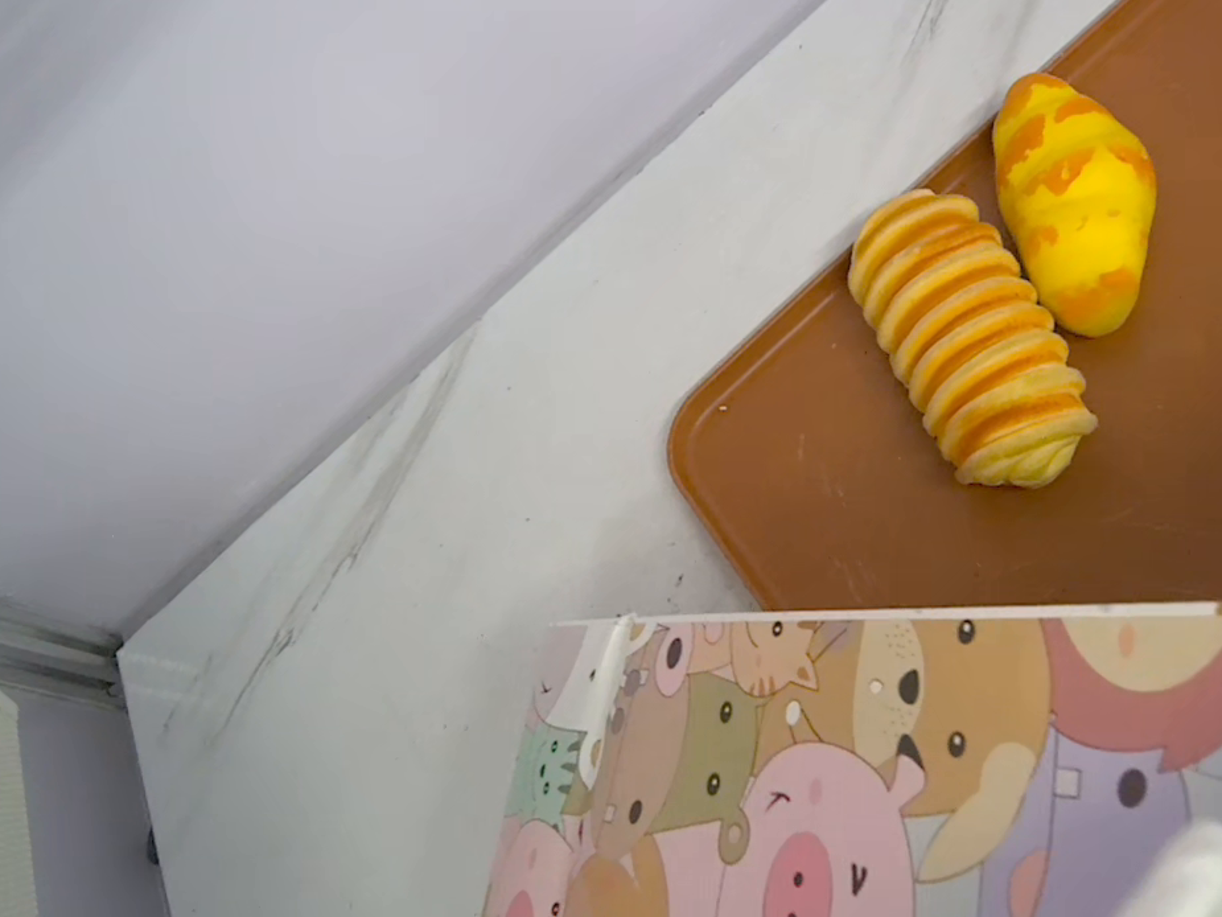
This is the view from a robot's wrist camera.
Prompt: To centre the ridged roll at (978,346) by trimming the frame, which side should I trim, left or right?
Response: left

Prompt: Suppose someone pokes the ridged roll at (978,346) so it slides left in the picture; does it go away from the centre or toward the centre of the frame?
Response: toward the centre

